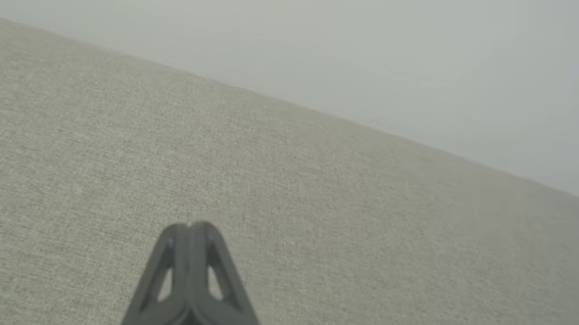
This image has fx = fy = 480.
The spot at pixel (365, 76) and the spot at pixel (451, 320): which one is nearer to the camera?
the spot at pixel (451, 320)
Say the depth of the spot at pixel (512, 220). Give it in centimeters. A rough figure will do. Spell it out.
forty-two centimetres
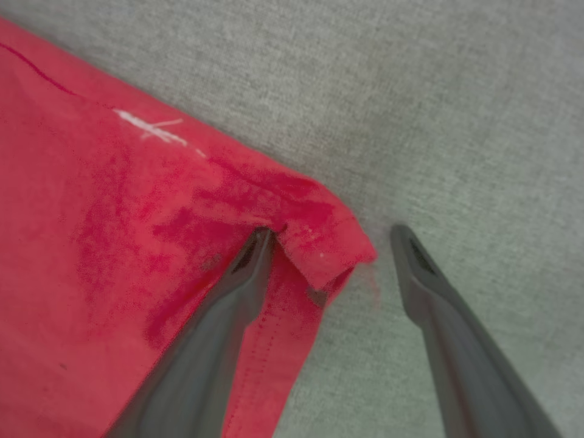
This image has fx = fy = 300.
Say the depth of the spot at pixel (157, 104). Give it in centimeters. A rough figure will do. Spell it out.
nine centimetres
